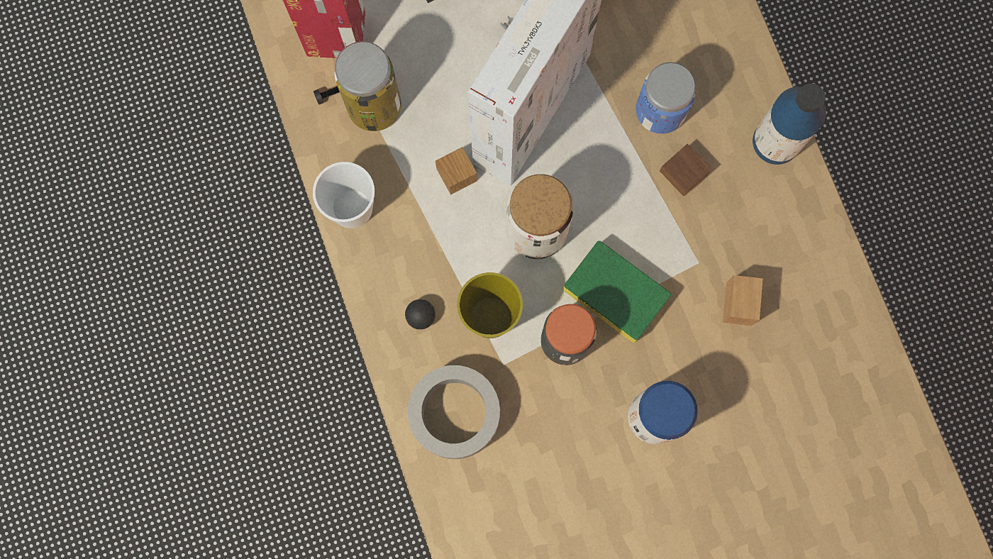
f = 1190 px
The distance between the lens and the block at pixel <456, 170> is 1.5 m.
The distance separating the bottle at pixel <790, 123> and the can at pixel <662, 413> is roughly 0.4 m.
The Euclidean distance from the block at pixel <456, 170> to the spot at <734, 313> measures 0.4 m.
Depth comparison of the can at pixel <662, 413> and the spot at <988, 241>: the farther is the spot at <988, 241>.
Given the spot at <734, 313> and the spot at <296, 372>, the farther one from the lens is the spot at <296, 372>.
The distance of the spot at <320, 450> from the spot at <741, 283> is about 1.2 m.
